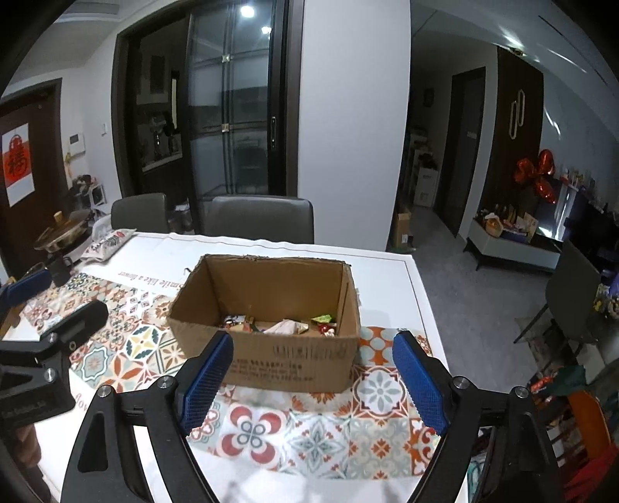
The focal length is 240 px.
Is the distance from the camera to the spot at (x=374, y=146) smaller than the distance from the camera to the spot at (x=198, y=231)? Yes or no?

yes

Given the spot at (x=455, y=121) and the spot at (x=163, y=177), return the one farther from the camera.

spot at (x=455, y=121)

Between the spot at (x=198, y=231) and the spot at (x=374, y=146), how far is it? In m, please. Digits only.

1.41

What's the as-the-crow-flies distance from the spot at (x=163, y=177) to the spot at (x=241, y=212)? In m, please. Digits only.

1.92

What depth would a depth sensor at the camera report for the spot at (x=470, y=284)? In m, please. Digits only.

1.71

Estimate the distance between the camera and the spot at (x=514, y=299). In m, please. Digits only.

1.54

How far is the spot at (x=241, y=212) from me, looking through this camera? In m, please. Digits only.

0.74

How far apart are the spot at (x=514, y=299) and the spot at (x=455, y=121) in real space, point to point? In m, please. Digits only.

2.36

